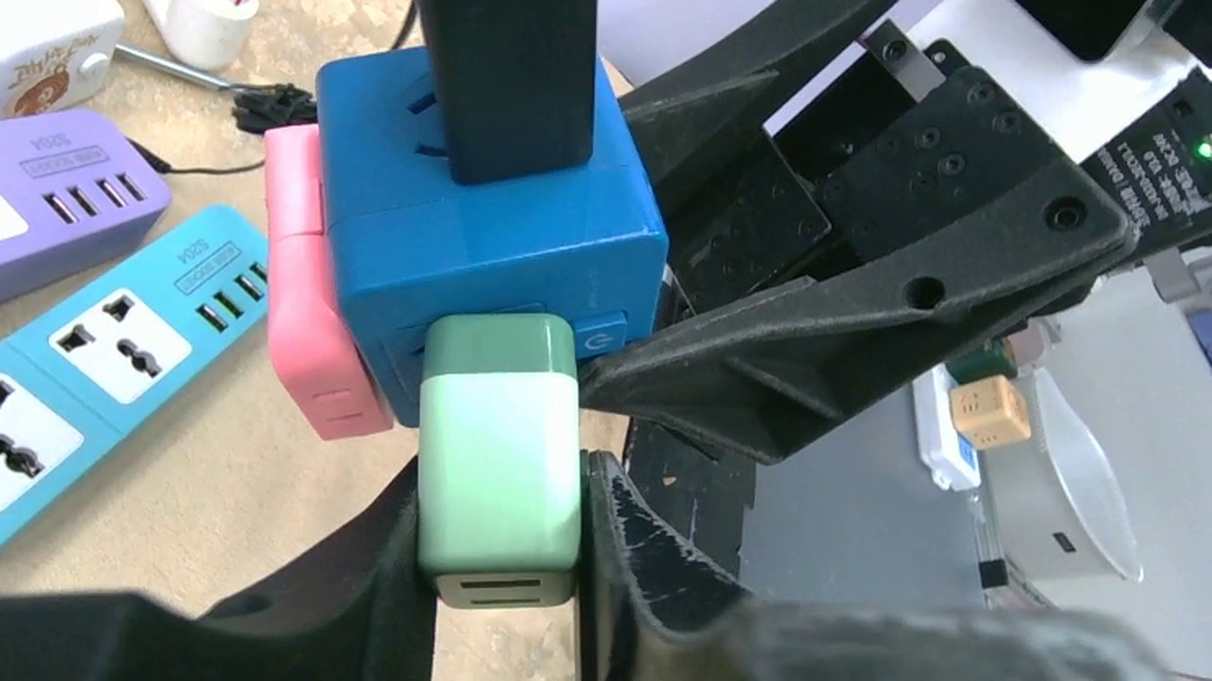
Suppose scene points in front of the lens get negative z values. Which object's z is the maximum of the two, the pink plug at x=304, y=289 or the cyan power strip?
The pink plug.

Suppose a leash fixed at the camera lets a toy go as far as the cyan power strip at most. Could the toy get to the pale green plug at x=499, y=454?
Yes.

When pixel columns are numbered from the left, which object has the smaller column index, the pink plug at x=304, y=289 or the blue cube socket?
The pink plug.

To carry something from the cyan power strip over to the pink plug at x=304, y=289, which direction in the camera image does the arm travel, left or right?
Right.

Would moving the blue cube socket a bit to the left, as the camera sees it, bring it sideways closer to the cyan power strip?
Yes.

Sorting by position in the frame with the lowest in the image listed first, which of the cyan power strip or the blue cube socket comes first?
The cyan power strip.

